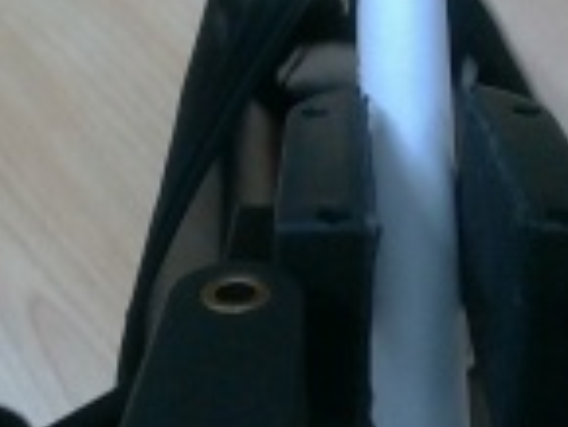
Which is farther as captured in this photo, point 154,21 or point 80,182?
point 154,21

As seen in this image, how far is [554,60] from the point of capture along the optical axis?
256 mm

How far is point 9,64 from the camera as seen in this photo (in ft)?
0.922

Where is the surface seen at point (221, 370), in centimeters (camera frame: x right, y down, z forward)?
(-0.5, 1.1, 6.5)

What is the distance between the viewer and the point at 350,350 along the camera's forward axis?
0.079 m

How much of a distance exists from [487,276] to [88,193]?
0.624 ft

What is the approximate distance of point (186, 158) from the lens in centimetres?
17.7

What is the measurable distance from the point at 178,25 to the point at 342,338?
217 mm

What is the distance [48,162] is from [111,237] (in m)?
0.034

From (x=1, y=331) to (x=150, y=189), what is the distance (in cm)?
5.6

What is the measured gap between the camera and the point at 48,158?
0.868 feet

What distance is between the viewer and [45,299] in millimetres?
247

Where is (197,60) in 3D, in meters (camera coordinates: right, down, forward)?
(-0.020, -0.036, 0.198)

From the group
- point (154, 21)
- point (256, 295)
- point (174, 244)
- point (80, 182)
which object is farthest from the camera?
point (154, 21)

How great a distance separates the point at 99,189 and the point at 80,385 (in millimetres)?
57

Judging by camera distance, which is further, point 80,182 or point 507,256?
point 80,182

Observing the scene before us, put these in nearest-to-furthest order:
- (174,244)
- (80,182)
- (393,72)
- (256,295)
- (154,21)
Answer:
1. (256,295)
2. (393,72)
3. (174,244)
4. (80,182)
5. (154,21)

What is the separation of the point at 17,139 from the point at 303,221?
212 mm

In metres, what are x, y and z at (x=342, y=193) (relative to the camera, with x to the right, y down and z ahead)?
(0.006, -0.002, 0.080)

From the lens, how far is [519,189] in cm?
7.8

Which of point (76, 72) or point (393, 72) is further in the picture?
point (76, 72)

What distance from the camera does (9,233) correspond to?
25.6 cm

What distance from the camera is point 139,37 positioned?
0.279 meters
